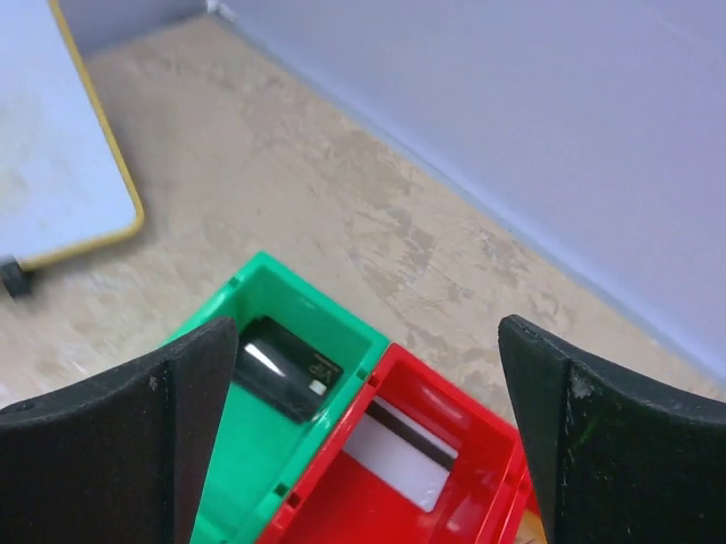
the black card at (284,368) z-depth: 36.8 cm
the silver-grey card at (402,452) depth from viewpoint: 35.8 cm
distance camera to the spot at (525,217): 52.8 cm
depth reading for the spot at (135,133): 46.3 cm
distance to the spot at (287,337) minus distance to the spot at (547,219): -13.2 cm
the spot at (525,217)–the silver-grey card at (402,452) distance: 31.5 cm
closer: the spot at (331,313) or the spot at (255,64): the spot at (331,313)
